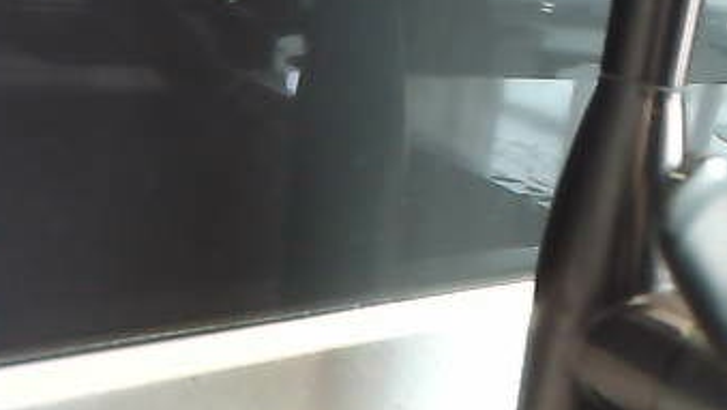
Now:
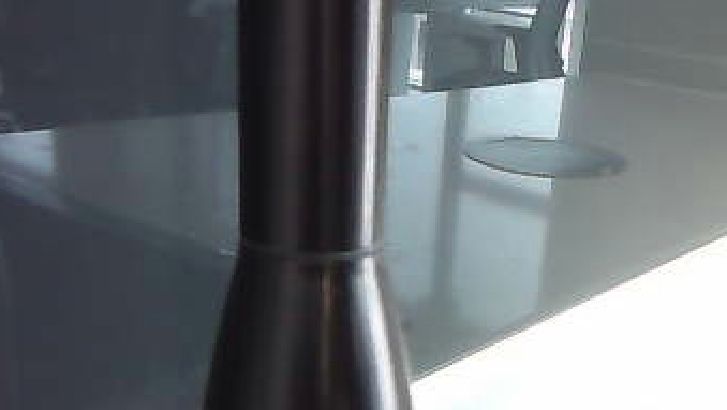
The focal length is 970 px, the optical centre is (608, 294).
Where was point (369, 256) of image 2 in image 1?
[678, 93]
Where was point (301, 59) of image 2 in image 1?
out of view
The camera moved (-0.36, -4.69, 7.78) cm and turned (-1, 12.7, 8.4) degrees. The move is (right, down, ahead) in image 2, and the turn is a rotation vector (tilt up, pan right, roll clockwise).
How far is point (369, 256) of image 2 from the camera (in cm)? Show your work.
Same point in image 1: (678, 93)
Lens distortion: small
With the camera's turn undone = (678, 93) rotated by (1, -12.7, -8.4) degrees = (430, 80)
Parallax in y = 80 - 256 = -176 px
Pixels from centre = 80 - 294 = -214 px
Depth = (focal length × move down - pixels from centre × move ahead) / parallax = (970 × (-4.69) - (-214) × 7.78) / (-176) = (-4549.3 - (-1664.92)) / (-176) = -2884.38 / (-176) = 16.4 cm
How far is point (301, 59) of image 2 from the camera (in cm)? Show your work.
Same point in image 1: out of view, so can't triangulate
Estimated depth ≈ 15.0 cm
